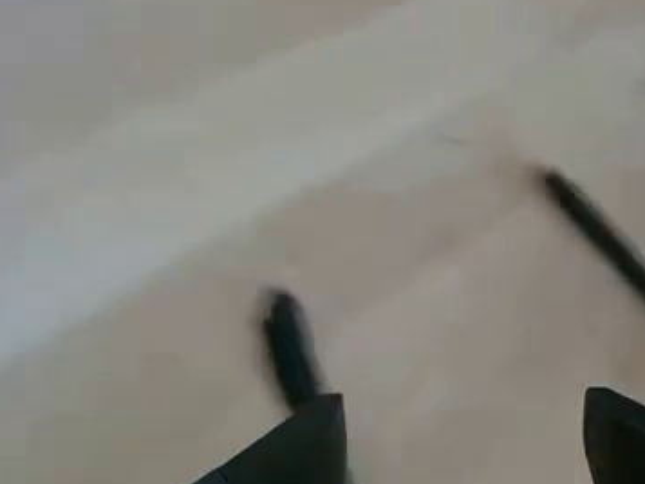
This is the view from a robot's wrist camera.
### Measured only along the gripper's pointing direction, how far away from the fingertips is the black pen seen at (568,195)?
Approx. 15.9cm.

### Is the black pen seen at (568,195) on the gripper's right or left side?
I'm going with right.

